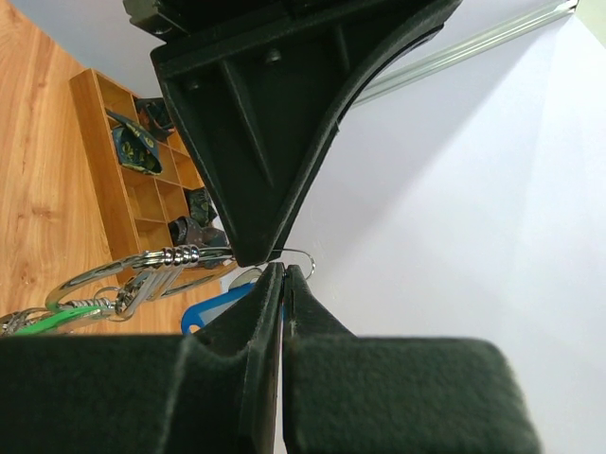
Guess how far the surface at 18,255 is from the lens. Reply in plain English.
40.8cm, roughly.
Guess how far the surface at 519,206 is from the lens. Reply in plain English.
70.3cm, roughly.
Guess how far the surface at 293,252 is from the lens. Reply in plain English.
83.0cm, roughly.
Guess how far the surface at 231,239 is from the lens. Reply in plain English.
15.0cm, roughly.
Guess how far the surface at 313,290 is from the lens. Reply in plain English.
77.8cm, roughly.
Guess how far the surface at 413,79 is from the lens. Reply in plain English.
88.8cm, roughly.
How far from the camera would you say the surface at 480,278 is? Reply in plain English.
Around 68.0cm.
